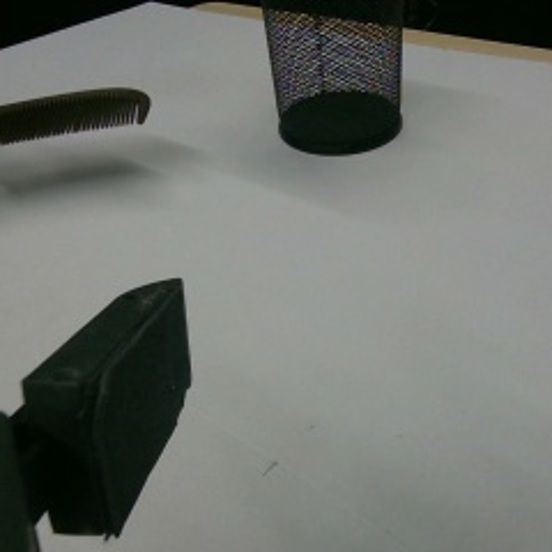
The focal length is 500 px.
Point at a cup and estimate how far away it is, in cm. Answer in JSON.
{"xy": [332, 37], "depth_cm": 26.4}
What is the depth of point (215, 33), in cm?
50.6
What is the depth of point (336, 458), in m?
0.164
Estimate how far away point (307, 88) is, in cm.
28.6
